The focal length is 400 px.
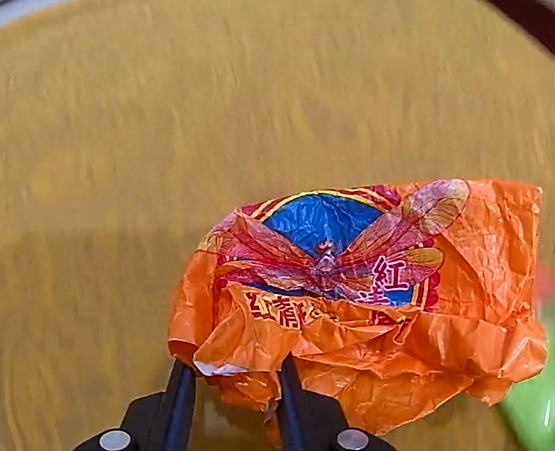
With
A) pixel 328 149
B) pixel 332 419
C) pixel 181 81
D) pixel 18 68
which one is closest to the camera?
pixel 332 419

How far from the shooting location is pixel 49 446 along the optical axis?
129 mm

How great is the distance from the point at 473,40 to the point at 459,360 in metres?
0.34

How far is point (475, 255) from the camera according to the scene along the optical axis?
0.11 metres

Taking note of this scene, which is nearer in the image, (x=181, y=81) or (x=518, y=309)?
(x=518, y=309)

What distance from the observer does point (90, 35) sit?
32.0 centimetres

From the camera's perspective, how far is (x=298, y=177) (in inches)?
8.34

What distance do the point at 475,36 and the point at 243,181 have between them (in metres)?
0.30

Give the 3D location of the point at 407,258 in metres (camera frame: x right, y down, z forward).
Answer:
(0.039, 0.009, 0.116)

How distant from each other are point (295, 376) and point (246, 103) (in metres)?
0.19

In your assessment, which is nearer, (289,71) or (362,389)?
(362,389)

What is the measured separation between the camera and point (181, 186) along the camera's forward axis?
208 mm

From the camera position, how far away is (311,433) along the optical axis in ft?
0.26

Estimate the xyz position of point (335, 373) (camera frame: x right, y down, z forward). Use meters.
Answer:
(0.017, 0.040, 0.105)

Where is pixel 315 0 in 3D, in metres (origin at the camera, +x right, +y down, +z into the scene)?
(0.042, -0.221, 0.349)

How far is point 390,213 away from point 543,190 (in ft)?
0.54

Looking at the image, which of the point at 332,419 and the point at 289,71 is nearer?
the point at 332,419

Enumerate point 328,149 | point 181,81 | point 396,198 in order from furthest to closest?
point 181,81
point 328,149
point 396,198

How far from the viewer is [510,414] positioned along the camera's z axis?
0.14 meters

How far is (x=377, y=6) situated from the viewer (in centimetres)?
34.9

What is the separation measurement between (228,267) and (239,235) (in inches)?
0.46

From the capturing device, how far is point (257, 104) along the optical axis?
24.6 centimetres

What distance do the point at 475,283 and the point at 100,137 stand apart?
0.732 feet
